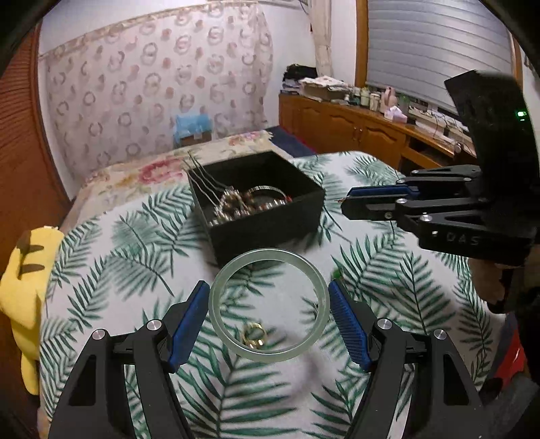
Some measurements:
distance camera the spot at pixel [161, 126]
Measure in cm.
161.4 cm
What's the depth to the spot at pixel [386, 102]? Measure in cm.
118.5 cm
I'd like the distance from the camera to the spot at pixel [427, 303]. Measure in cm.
16.7 cm
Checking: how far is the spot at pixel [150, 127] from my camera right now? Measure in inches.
61.2 in
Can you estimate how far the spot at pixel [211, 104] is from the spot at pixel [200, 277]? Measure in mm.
2051 mm
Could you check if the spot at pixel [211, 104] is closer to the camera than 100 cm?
nope
